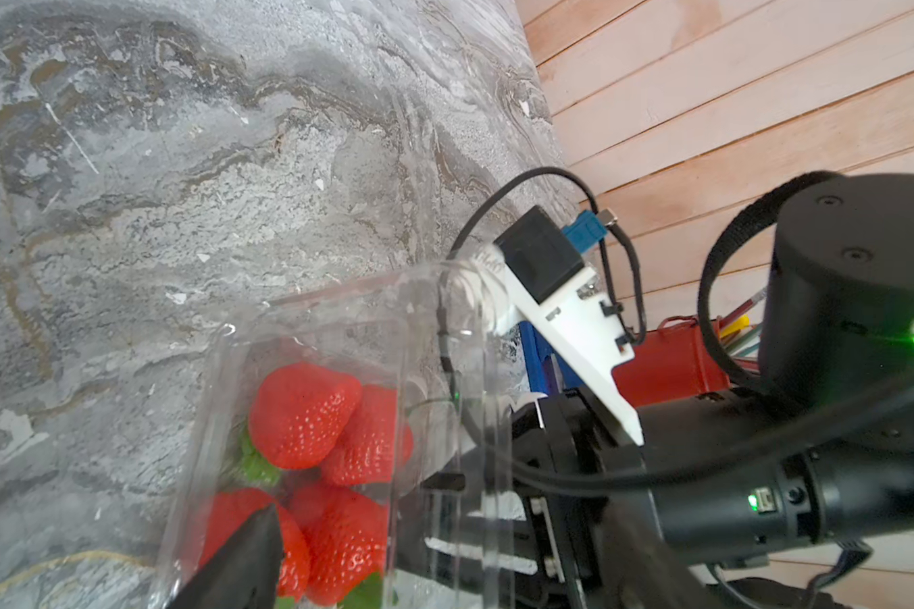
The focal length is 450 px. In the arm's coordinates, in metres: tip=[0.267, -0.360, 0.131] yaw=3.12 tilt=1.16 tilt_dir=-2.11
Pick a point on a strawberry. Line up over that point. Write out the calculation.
Strawberry: at (296, 569)
Where the gripper would land: (200, 513)
Offset right in the image ~ 0.024 m
Offset up in the image ~ -0.016 m
Image right, in the arm's axes = (cos(yaw), sin(yaw)) = (cos(3.12), sin(3.12)) = (-1.000, 0.022)
Image up, in the arm's axes = (-sin(yaw), cos(yaw)) = (-0.022, -1.000)
Move = offset right * image right + offset up * image up = 0.024 * (-1.000, 0.022) + (-0.016) * (-0.022, -1.000) = (-0.024, 0.017) m
Target = tip + move = (0.267, -0.360) + (-0.024, 0.017) = (0.243, -0.343) m
Distance to move = sqrt((-0.024)**2 + 0.017**2) = 0.029 m
Lined up before moving (within 0.02 m)? 0.029 >= 0.02, so no
